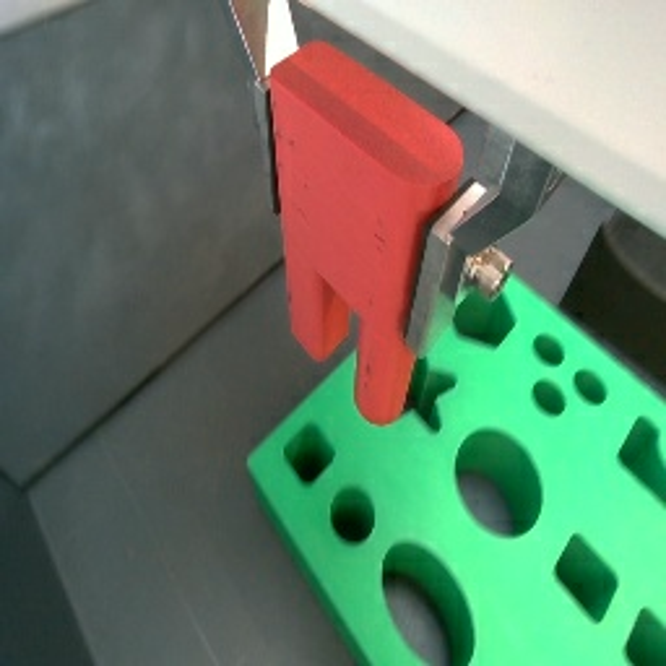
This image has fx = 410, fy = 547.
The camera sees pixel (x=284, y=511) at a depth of 24cm.
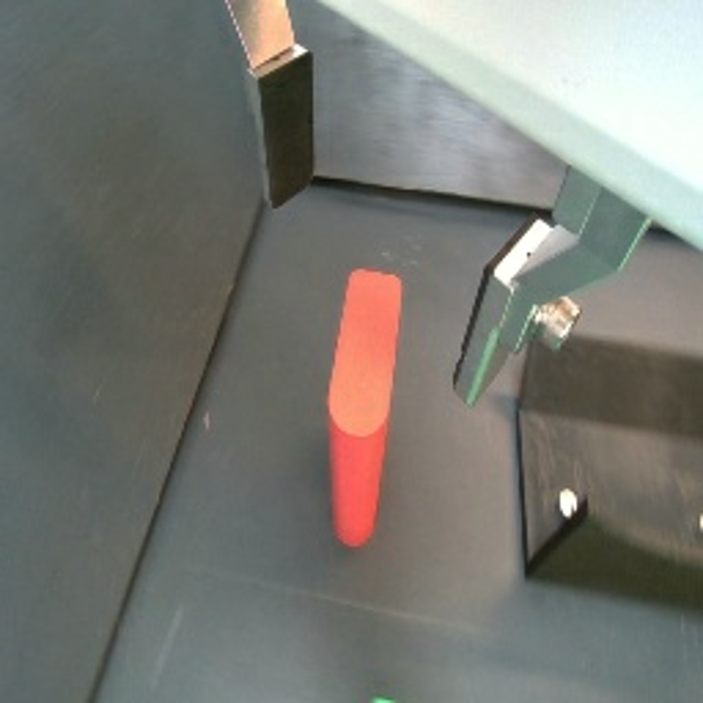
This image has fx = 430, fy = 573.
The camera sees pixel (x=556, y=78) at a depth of 6cm.
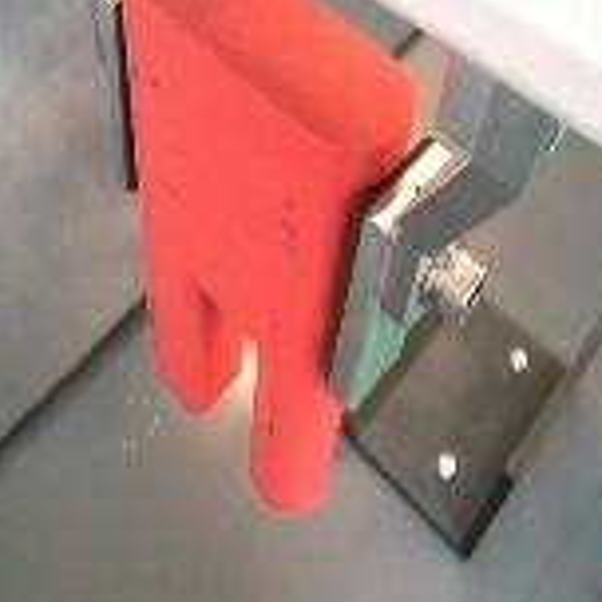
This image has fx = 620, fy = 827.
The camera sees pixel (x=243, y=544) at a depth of 34cm.
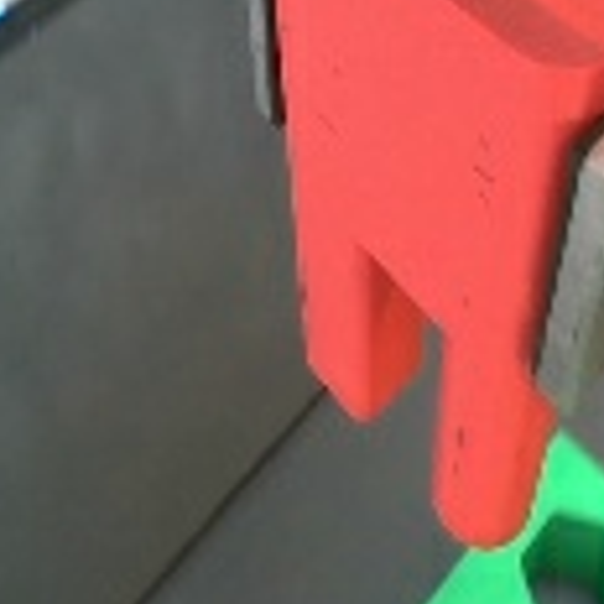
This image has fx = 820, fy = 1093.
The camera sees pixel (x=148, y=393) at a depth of 44cm.
